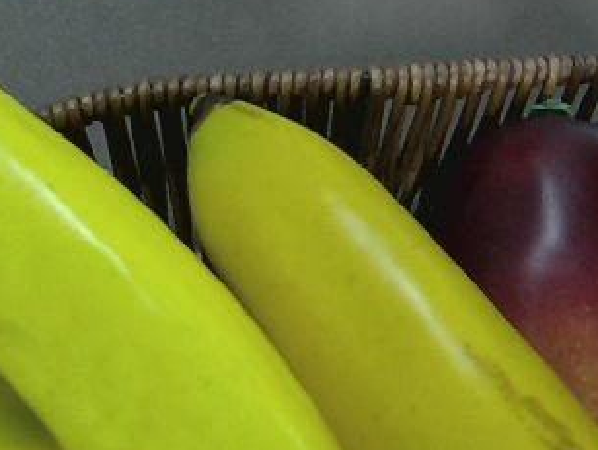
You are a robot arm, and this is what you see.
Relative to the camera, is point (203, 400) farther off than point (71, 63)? no
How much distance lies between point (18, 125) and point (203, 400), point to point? about 5.3 centimeters
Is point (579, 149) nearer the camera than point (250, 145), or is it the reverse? point (250, 145)
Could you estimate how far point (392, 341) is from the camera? about 15.5 centimeters
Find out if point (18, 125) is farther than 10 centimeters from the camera yes
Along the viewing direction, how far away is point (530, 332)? about 18.7 centimeters
